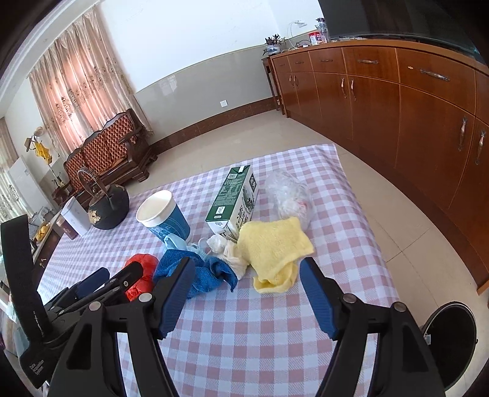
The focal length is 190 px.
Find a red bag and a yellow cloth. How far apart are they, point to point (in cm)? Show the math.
Red bag: at (145, 284), depth ≈ 22.0 cm
Yellow cloth: at (272, 247), depth ≈ 18.2 cm
Gap across the image ≈ 17.9 cm
Depth gap = 22.0 − 18.2 = 3.8 cm
Total distance = √(gap across the image² + depth gap²) = √(17.9² + 3.8²) = 18.3 cm
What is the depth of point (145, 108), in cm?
198.8
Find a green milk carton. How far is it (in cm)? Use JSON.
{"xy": [231, 210], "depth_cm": 24.3}
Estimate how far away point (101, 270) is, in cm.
17.5
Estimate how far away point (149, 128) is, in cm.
214.2
